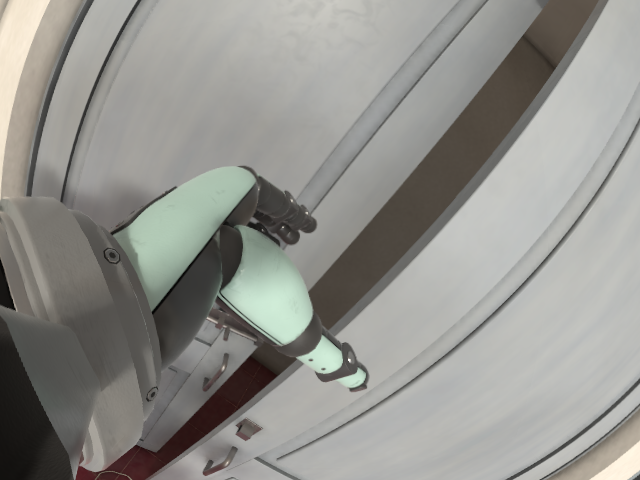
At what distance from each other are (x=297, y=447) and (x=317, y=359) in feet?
1.33

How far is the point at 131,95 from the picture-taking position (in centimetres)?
32.8

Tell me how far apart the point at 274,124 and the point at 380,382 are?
36.0cm

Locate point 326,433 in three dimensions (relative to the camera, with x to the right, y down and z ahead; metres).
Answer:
(0.010, 0.290, 0.369)

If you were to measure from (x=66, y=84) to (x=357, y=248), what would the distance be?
4.558 ft

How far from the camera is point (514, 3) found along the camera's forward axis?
11.11 inches

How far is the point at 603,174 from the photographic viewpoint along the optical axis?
0.20 m

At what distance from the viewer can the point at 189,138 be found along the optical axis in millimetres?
373

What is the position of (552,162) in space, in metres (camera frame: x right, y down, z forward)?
(0.216, -0.072, 0.203)

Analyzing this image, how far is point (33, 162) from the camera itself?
1.127ft

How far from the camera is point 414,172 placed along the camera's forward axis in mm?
1336

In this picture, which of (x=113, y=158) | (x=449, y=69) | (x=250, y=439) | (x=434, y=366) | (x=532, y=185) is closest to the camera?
(x=532, y=185)

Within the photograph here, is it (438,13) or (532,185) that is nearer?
(532,185)

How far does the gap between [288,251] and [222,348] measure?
11.50 inches

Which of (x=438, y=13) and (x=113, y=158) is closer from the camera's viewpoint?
(x=438, y=13)

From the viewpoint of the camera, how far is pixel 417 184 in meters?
1.35

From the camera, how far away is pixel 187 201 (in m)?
0.08

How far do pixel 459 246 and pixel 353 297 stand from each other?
1386 millimetres

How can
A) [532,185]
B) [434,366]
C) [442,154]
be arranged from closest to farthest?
[532,185], [434,366], [442,154]

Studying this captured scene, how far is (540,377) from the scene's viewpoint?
27.0 cm

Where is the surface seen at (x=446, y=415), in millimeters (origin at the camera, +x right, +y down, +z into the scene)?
(168, 233, 311)

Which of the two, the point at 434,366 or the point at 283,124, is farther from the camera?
the point at 283,124

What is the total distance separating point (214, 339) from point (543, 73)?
182.6 centimetres
